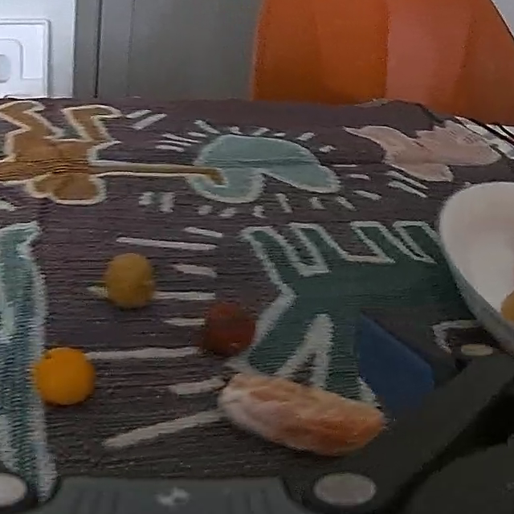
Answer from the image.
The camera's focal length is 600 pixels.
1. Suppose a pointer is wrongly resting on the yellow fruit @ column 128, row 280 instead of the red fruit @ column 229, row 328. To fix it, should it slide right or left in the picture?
Right
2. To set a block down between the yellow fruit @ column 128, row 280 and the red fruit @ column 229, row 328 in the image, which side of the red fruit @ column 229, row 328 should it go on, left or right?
Left
